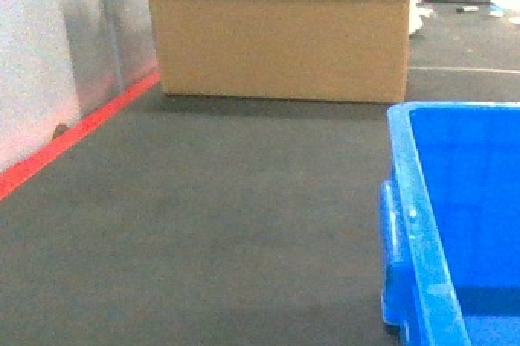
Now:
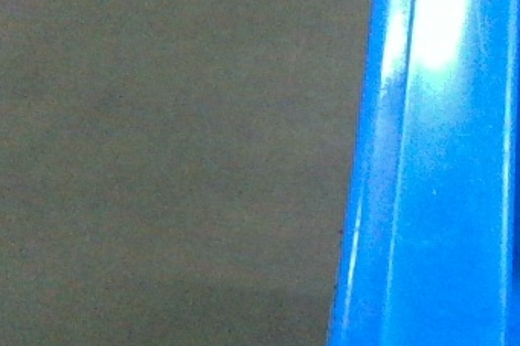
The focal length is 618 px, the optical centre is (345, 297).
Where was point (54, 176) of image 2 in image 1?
[133, 241]
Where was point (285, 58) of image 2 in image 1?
[292, 176]
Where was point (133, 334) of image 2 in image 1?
[211, 315]
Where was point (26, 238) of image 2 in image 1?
[120, 272]
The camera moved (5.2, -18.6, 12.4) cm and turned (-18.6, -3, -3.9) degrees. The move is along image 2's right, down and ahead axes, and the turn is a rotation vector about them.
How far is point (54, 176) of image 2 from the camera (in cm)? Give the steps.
In image 1: (133, 241)
Lens distortion: small
Without the rotation = (133, 241) rotated by (18.6, 3, 3.9) degrees = (163, 13)
Parallax in y = 13 - 176 = -163 px
Pixels from centre = 13 - 297 = -284 px
Depth = (focal length * move down - pixels from centre * move ahead) / parallax = (618 * (-18.6) - (-284) * 12.4) / (-163) = (-11494.8 - (-3521.6)) / (-163) = -7973.2 / (-163) = 48.9 cm
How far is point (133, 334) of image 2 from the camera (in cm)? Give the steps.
In image 1: (211, 315)
Lens distortion: small
Without the rotation = (211, 315) rotated by (18.6, 3, 3.9) degrees = (245, 101)
Parallax in y = 101 - 334 = -233 px
Pixels from centre = 101 - 297 = -196 px
Depth = (focal length * move down - pixels from centre * move ahead) / parallax = (618 * (-18.6) - (-196) * 12.4) / (-233) = (-11494.8 - (-2430.4)) / (-233) = -9064.4 / (-233) = 38.9 cm
